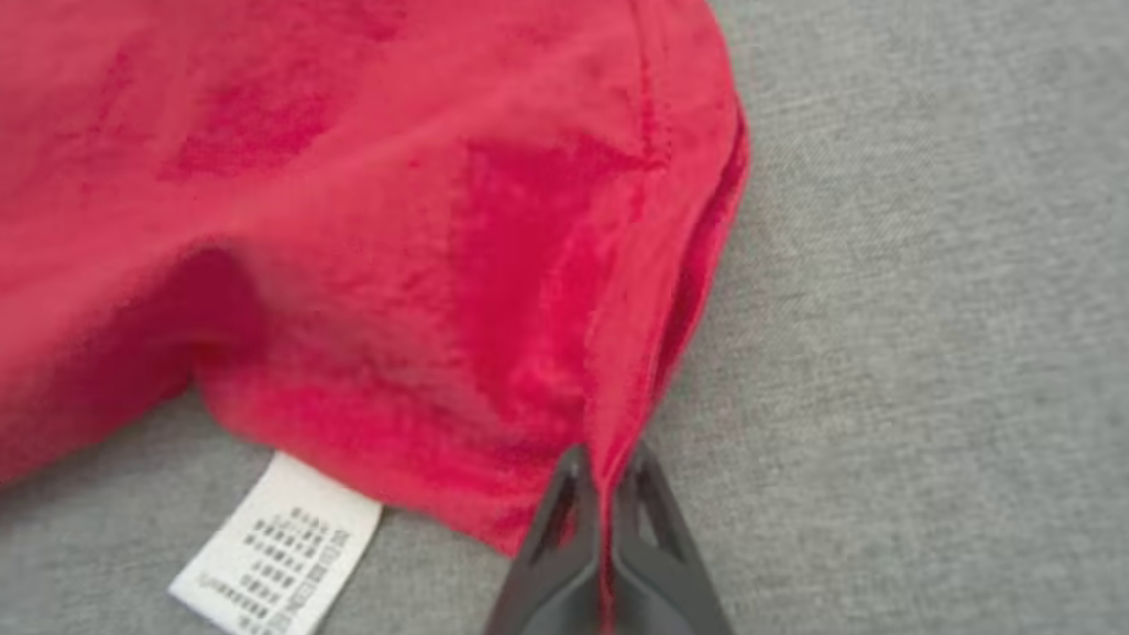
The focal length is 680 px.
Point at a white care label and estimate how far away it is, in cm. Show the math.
Location: (277, 557)
Edges: (227, 634), (326, 476)
Apparent span = √((326 − 227)² + (634 − 476)²) = 186 px
True span ≈ 2.9 cm
Distance from the camera = focal length × true span ÷ apparent span = 680 × 2.9 ÷ 186 = 10.6 cm
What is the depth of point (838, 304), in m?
0.112
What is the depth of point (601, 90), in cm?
13.2
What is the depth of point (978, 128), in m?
0.123
